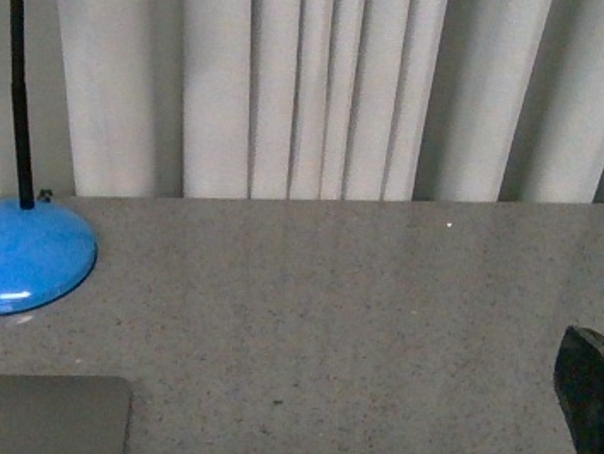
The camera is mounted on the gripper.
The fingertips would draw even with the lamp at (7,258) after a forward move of 33.9 cm.
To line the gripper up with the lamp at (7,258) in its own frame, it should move 16.1 cm left and 22.5 cm down.
